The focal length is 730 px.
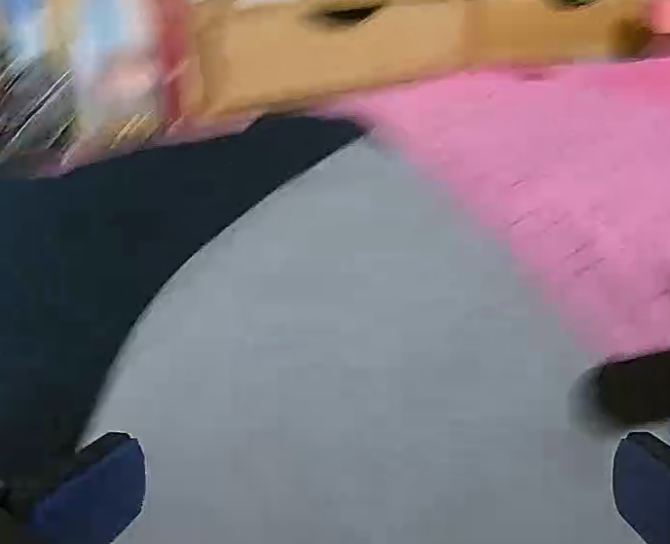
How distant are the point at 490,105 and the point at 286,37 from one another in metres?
0.171

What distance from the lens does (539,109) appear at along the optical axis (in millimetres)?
555

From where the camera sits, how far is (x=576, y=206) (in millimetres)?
414

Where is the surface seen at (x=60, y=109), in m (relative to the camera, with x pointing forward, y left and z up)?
(0.541, 0.219, 0.128)

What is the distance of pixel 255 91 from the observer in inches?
22.24

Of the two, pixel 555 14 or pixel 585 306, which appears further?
pixel 555 14

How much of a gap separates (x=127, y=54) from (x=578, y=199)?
360 mm

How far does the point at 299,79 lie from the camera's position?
57.3cm

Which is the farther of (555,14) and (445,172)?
(555,14)

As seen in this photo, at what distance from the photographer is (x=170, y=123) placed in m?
0.560

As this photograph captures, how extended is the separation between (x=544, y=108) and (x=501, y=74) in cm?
8.5

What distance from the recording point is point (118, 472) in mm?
121

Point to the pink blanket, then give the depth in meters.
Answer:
[660,181], 0.440 meters

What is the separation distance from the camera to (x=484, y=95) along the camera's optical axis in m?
0.583

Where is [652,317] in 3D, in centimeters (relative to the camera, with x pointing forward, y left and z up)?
(31.7, -14.8, -2.2)

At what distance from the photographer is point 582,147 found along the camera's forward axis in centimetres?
49.1

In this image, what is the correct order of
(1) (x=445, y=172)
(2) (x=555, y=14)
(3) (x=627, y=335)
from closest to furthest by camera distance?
1. (3) (x=627, y=335)
2. (1) (x=445, y=172)
3. (2) (x=555, y=14)

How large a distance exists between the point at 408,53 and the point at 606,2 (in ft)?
0.730

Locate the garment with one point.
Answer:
(329, 337)
